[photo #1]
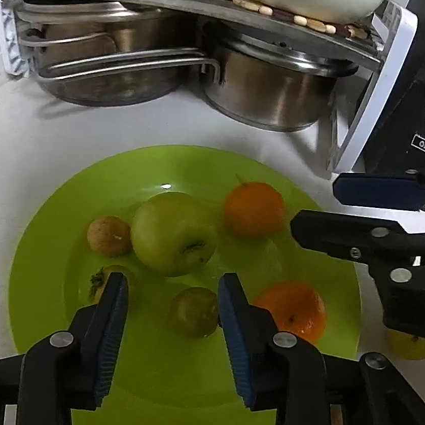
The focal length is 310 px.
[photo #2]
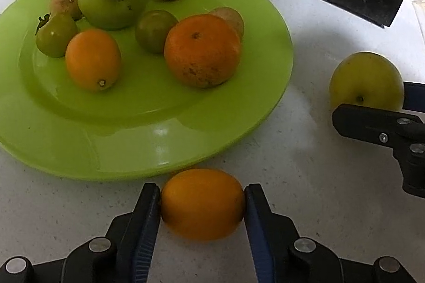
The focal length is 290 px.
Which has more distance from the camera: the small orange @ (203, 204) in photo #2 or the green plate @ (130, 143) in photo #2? green plate
